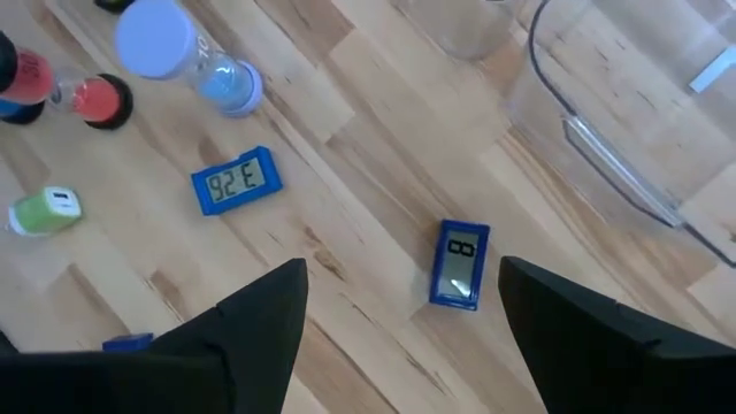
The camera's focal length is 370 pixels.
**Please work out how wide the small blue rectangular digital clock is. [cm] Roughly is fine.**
3 centimetres.

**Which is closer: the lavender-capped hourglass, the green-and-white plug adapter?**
The lavender-capped hourglass.

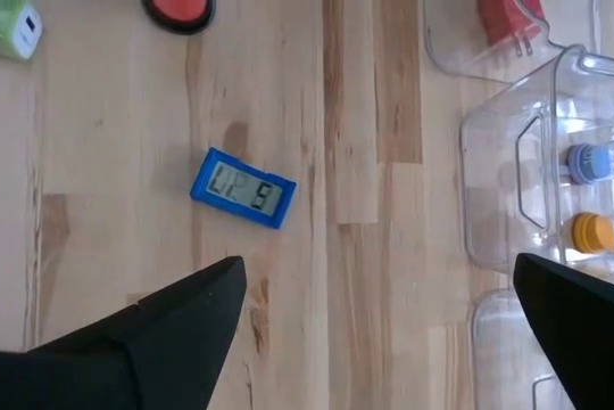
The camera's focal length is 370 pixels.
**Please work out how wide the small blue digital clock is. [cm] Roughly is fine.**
3 centimetres.

